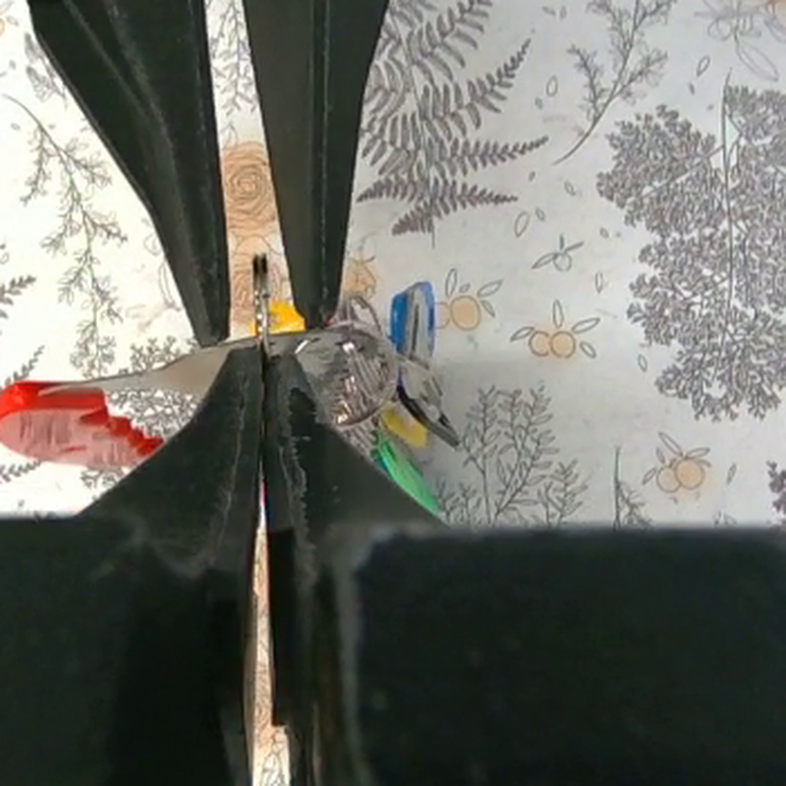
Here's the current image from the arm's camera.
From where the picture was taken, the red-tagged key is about 7.0 inches away.
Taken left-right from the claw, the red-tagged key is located 1.6 inches left.
